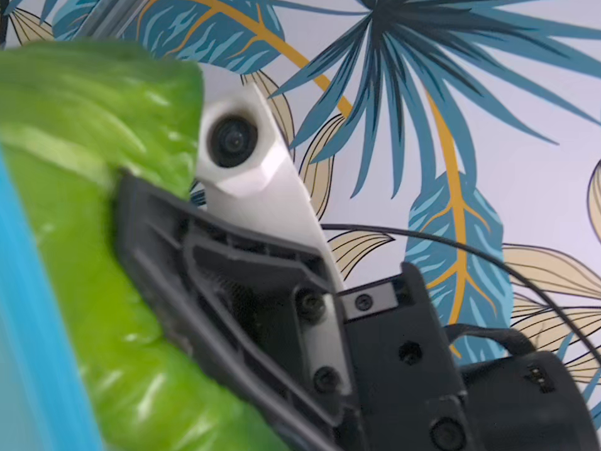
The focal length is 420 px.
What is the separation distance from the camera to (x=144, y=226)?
0.06 meters

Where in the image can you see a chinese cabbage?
(111, 292)

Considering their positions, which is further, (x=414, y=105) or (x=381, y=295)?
(x=414, y=105)

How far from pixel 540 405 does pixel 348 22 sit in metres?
0.52

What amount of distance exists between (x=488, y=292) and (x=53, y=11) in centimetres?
70.9

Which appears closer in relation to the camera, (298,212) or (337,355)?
(337,355)

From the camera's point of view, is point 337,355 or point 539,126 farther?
point 539,126

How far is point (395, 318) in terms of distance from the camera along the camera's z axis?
0.13 metres

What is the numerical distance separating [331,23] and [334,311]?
1.802ft

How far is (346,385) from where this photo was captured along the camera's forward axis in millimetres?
105

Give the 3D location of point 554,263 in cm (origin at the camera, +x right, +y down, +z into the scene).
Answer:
(31.3, 4.9, 56.2)

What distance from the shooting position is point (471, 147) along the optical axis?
0.57 m

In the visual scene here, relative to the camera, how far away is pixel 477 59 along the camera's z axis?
556mm

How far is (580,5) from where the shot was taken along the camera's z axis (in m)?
0.52

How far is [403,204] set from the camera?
1.971ft

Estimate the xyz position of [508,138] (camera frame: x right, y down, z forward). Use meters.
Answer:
(0.249, -0.094, 0.557)

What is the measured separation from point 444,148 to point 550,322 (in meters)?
0.25

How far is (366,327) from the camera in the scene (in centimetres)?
12.7
